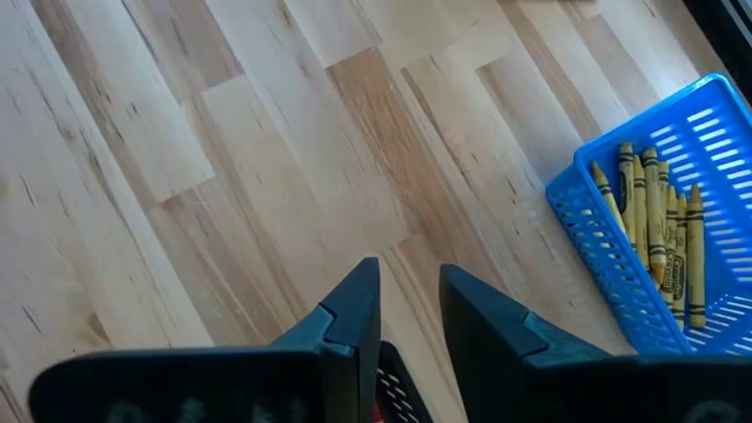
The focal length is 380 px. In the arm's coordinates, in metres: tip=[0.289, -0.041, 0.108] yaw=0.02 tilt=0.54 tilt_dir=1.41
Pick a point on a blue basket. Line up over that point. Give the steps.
Blue basket: pixel (696, 125)
Going straight down, the gripper lands at: (378, 277)
Offset right in the picture ≈ 0.195 m
Offset up in the picture ≈ 0.095 m
Picture right, in the arm's axes = (cos(yaw), sin(yaw)) = (cos(0.02), sin(0.02)) = (1.000, 0.020)
Picture up, in the arm's axes = (-sin(yaw), cos(yaw)) = (-0.020, 1.000)
Move = offset right × picture right + offset up × picture up = 0.195 × (1.000, 0.020) + 0.095 × (-0.020, 1.000) = (0.193, 0.099) m
Target = tip + move = (0.289, -0.041) + (0.193, 0.099) = (0.482, 0.058) m
Distance to move = √(0.193² + 0.099²) = 0.217 m
Lined up before moving (within 0.02 m)? 0.217 ≥ 0.02, so no
